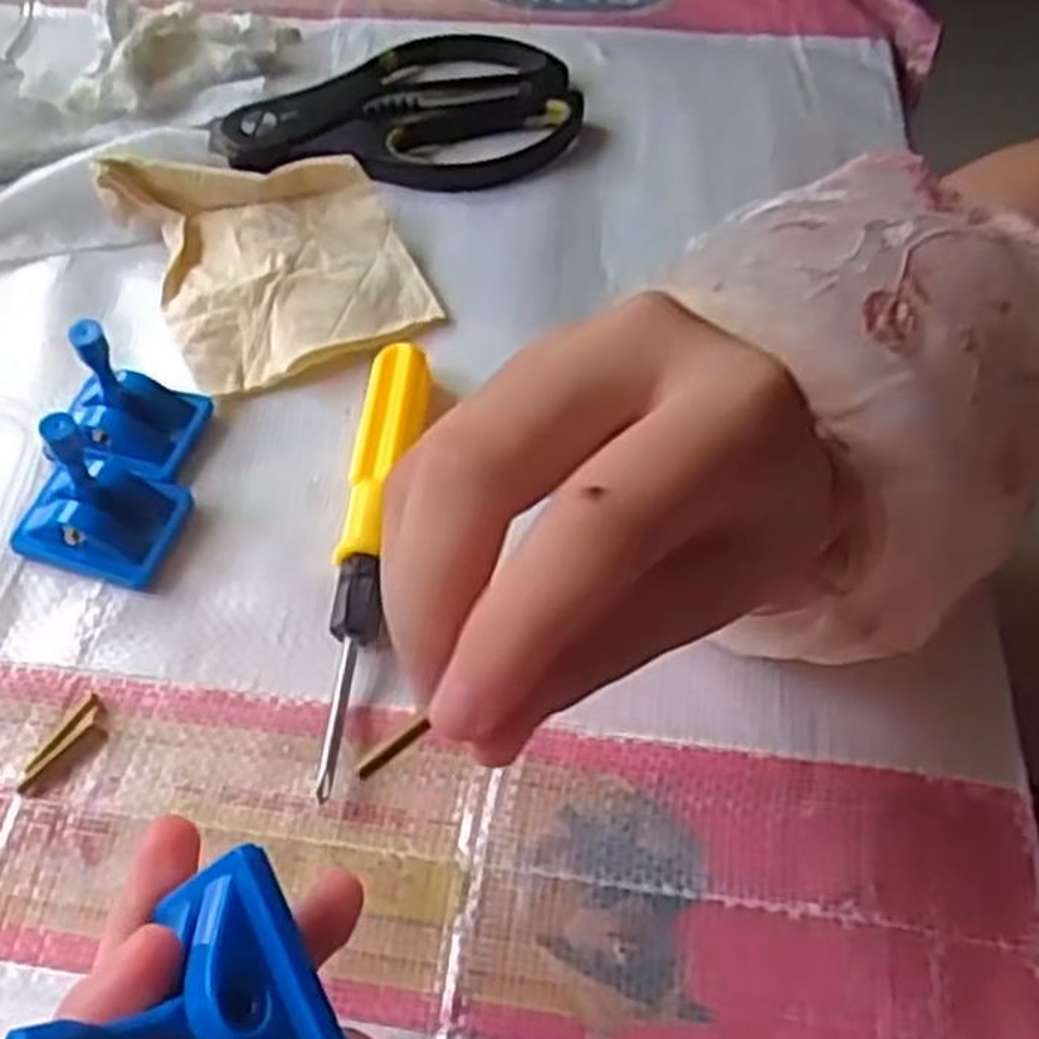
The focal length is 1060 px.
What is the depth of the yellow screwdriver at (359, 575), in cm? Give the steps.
Edge pixels: (413, 342), (313, 795)
True span across the view ≈ 12.7 cm
Apparent span = sqrt((413 - 313)^2 + (795 - 342)^2) = 464 px
Distance = focal length * true span / apparent span = 1060 * 12.7 / 464 = 29.0 cm
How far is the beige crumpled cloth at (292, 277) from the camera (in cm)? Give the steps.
Edge pixels: (96, 165), (446, 320)
True span across the view ≈ 12.8 cm
Apparent span = sqrt((446 - 96)^2 + (320 - 165)^2) = 383 px
Distance = focal length * true span / apparent span = 1060 * 12.8 / 383 = 35.4 cm
